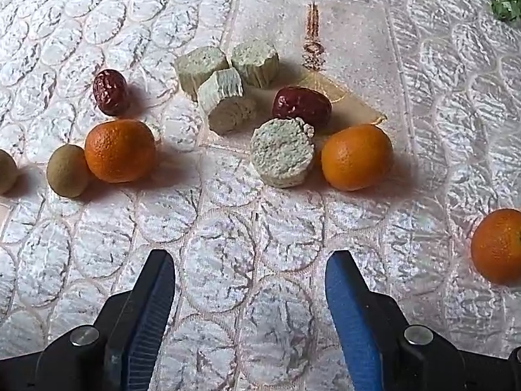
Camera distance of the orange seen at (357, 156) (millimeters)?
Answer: 150 millimeters
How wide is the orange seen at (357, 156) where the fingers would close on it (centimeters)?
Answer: 3.0 centimeters
